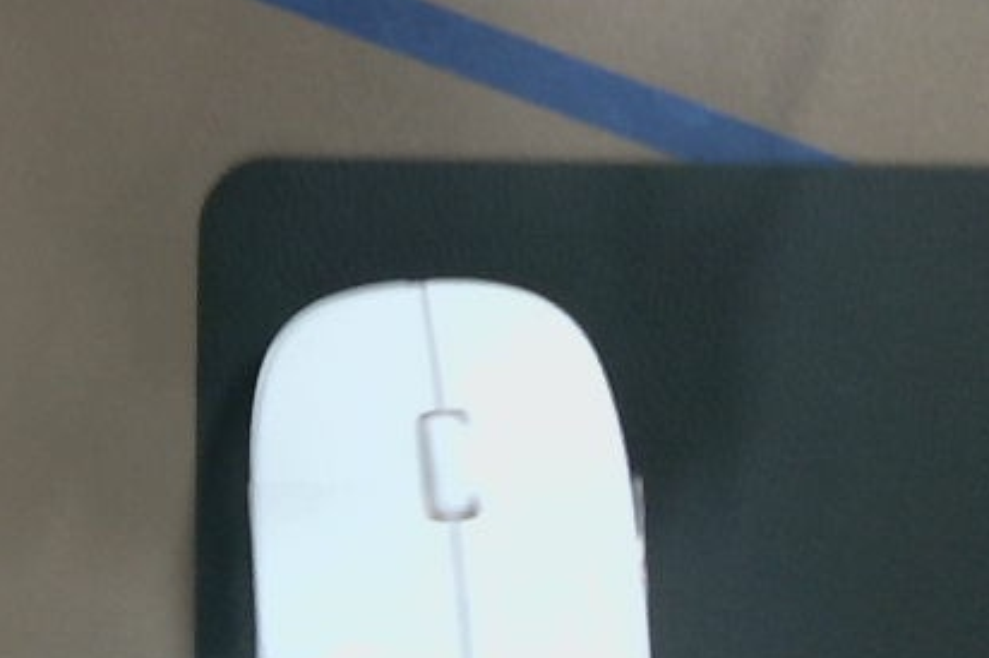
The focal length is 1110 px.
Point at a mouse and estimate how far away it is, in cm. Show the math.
Location: (447, 503)
Endpoints: (252, 553), (641, 537)
Apparent size = √((641 - 252)² + (553 - 537)²) = 389 px
Real size ≈ 5.5 cm
Depth = focal length · real size / apparent size = 1110 · 5.5 / 389 = 15.7 cm
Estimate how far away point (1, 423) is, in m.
0.189
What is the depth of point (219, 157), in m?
0.191
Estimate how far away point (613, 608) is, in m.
0.155
